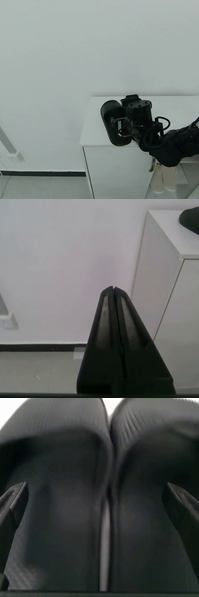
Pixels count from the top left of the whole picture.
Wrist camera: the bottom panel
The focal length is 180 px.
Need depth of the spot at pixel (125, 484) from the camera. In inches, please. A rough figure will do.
6in

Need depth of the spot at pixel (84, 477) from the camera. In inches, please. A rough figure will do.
6in

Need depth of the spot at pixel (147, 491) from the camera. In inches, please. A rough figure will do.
6in

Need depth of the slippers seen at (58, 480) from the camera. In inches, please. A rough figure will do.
6in

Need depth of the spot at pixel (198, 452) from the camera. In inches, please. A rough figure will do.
6in

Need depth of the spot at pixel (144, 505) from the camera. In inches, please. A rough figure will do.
6in

